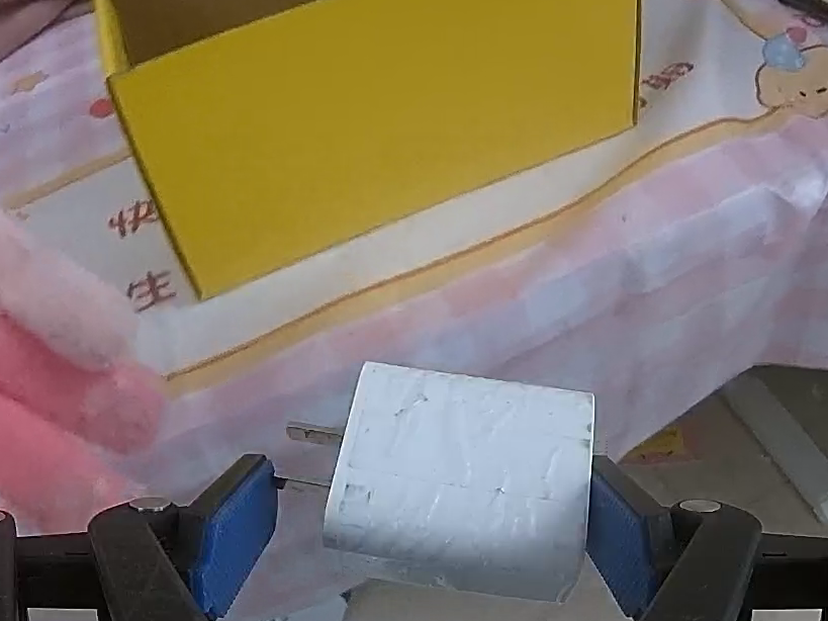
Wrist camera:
how wide is the white plug-in charger block, more than 20 mm? True or false?
Answer: true
Could you estimate how far the box is from the camera?
Answer: 313 mm
Compute the depth of the white plug-in charger block in camera coordinates.
Answer: 125 mm
For the log: distance between the white plug-in charger block at (461, 492) and the box at (375, 123)?
Answer: 217 mm
